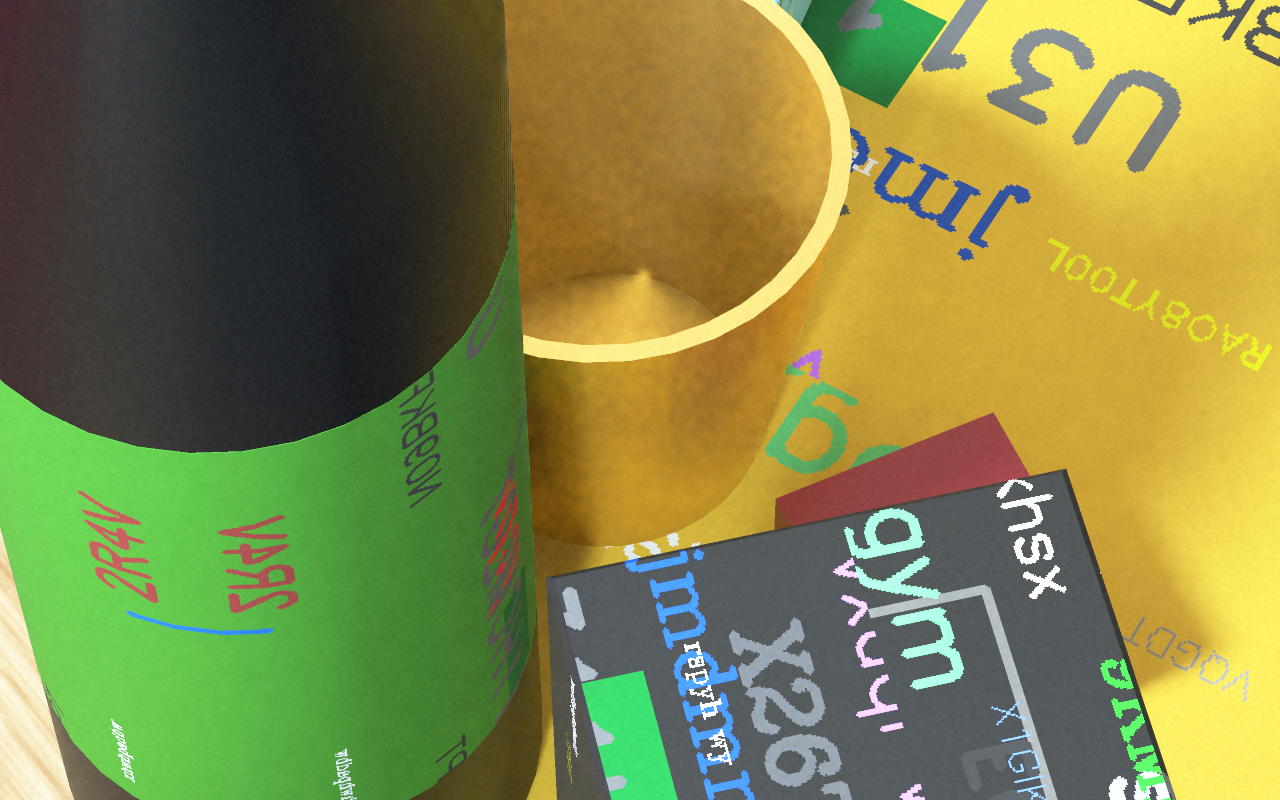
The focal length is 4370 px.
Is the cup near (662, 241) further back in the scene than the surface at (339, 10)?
yes
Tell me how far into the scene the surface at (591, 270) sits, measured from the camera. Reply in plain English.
The surface at (591, 270) lies at roughly 73.4 cm from the camera.
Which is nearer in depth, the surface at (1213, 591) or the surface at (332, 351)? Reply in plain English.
Of the two, the surface at (1213, 591) and the surface at (332, 351), the one nearest the camera is the surface at (332, 351).
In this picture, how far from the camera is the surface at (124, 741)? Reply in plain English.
From the lens, the surface at (124, 741) is about 62.7 cm away.
